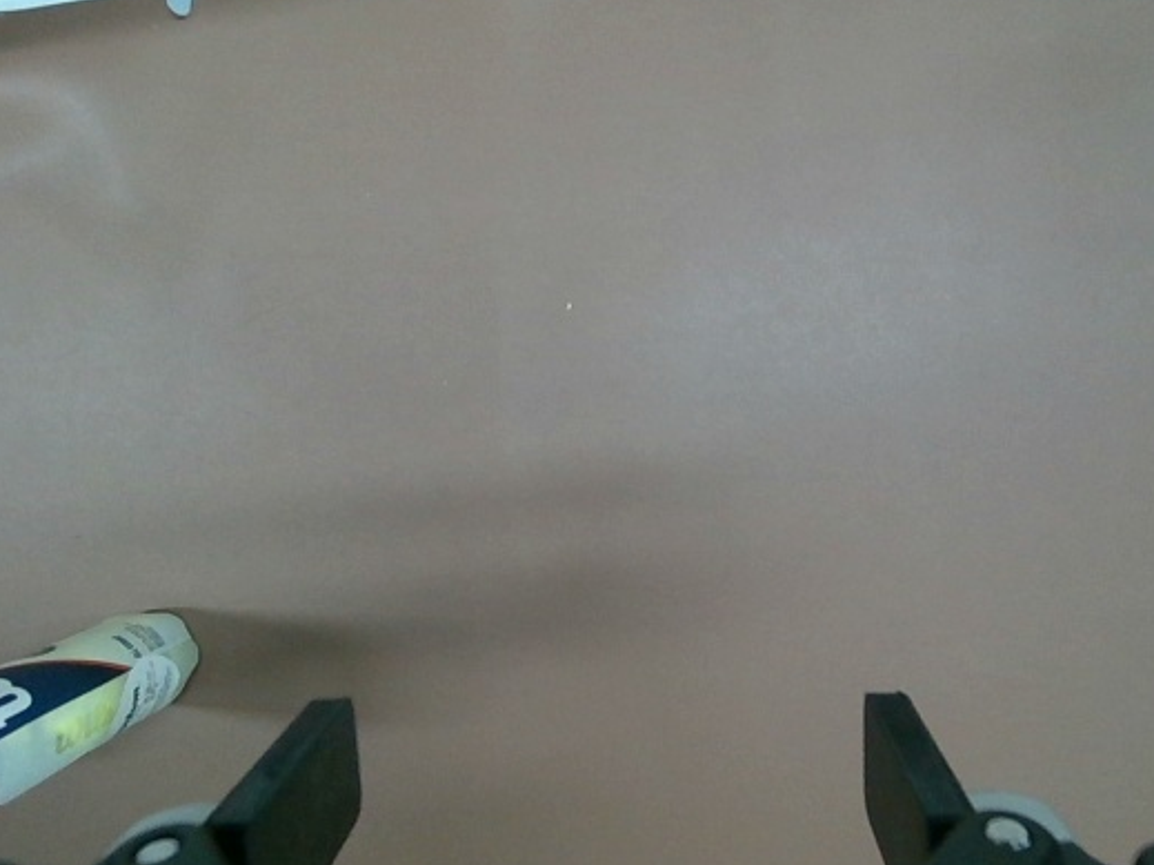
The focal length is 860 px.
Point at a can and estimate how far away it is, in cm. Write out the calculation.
Location: (67, 699)
Edges: (23, 659), (83, 755)
Span in pixels = √((83 − 23)² + (755 − 659)²) = 113 px
Actual span ≈ 6.9 cm
Distance from the camera = focal length × actual span / span in pixels = 860 × 6.9 / 113 = 52.5 cm
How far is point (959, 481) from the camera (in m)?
0.632
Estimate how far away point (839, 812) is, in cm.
63.9
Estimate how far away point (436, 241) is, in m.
0.639
